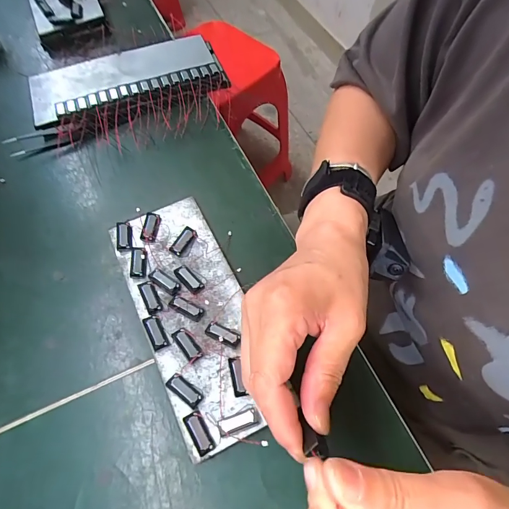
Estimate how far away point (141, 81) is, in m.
0.39
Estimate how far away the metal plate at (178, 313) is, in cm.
28.2
